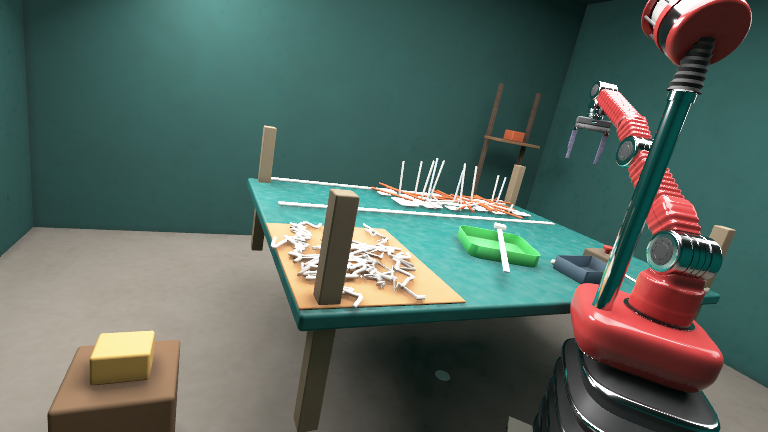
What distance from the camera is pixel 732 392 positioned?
239.3cm

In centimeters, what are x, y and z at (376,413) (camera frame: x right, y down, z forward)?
(-3.2, 84.5, 167.3)

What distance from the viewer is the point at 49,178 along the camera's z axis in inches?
104.30

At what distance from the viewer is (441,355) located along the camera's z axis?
2.17 metres

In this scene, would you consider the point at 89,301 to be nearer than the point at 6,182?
Yes

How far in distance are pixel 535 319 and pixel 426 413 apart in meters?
1.43

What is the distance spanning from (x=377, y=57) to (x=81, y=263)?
2.56 m

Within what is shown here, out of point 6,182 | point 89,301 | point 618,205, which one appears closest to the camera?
point 89,301

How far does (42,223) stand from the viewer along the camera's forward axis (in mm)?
2715

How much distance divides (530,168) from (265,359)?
348.9cm

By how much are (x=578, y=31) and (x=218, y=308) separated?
4.16 metres

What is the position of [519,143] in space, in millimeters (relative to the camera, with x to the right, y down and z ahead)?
(1244, -665, 3589)

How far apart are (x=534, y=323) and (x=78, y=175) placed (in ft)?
10.98

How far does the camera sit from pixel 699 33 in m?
0.89

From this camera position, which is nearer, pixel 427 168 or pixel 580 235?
pixel 580 235

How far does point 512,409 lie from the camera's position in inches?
73.34

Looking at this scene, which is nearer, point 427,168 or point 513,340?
point 513,340

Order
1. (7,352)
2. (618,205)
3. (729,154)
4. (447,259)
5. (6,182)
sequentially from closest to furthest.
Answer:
(447,259) < (7,352) < (6,182) < (729,154) < (618,205)

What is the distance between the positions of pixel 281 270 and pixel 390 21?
2716mm

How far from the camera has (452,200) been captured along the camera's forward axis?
8.107 feet

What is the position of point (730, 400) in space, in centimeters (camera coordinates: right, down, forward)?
(204.1, 108.7, 230.3)

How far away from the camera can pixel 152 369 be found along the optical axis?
3.802 feet

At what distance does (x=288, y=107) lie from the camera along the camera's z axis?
310.7 centimetres
